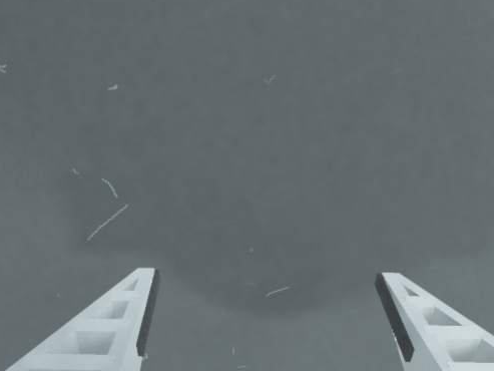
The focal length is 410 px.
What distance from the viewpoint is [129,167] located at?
4.71 inches

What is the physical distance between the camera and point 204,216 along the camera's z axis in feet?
0.426

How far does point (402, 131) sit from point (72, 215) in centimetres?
10.3

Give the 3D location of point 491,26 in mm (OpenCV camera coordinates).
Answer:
(60, -39, 102)

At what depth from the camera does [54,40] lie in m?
0.099

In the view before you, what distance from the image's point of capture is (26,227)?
0.130 metres

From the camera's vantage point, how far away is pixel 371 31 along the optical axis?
0.101 meters

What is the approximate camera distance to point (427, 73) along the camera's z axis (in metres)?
0.108

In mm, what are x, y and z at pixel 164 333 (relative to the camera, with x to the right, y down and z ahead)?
(-32, 58, 159)

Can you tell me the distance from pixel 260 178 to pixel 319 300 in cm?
5.7

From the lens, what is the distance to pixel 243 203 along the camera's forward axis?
5.02 inches

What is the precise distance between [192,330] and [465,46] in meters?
0.130

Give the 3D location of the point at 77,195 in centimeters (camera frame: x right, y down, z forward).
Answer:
(-5.2, 0.3, 12.4)

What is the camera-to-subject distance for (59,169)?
0.119 meters

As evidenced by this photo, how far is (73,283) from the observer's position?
14.4 cm
